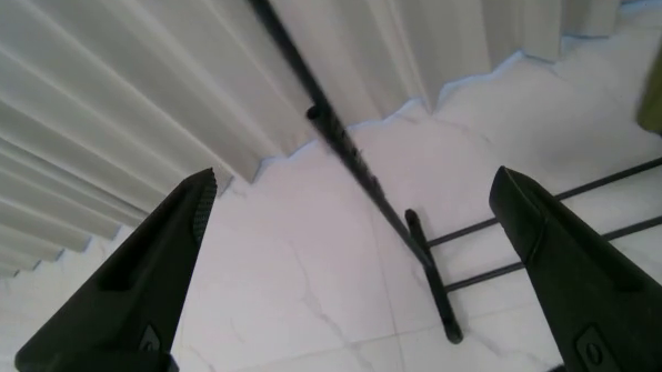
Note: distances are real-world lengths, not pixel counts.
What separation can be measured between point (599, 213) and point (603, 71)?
49.0 centimetres

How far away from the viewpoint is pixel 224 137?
1382 mm

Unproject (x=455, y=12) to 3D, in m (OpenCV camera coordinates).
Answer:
(0.384, -0.534, 1.118)

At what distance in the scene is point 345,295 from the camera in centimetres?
113.4

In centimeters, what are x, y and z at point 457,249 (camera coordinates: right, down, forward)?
(36.9, 18.6, 106.2)

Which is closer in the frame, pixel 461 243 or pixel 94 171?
pixel 461 243

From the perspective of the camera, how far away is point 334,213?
1.301 meters

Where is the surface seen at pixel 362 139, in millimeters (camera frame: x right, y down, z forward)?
(122, -181, 1412)

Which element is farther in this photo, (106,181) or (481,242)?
(106,181)

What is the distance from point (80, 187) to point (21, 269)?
3.254ft

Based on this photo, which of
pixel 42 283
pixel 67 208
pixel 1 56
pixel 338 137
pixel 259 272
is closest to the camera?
pixel 338 137

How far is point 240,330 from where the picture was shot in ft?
4.045

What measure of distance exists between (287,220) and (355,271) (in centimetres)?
35.8

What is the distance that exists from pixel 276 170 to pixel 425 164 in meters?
0.626

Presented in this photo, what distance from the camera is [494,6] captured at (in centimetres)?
110.9

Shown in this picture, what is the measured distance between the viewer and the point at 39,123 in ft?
3.831

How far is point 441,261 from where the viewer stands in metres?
1.065

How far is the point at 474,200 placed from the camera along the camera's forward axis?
3.640 ft

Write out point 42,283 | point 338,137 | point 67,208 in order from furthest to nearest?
point 42,283, point 67,208, point 338,137

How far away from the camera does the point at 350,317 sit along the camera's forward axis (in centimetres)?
109.8

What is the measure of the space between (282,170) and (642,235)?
1.164 metres

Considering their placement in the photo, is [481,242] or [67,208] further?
[67,208]

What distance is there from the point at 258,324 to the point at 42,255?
1.406m
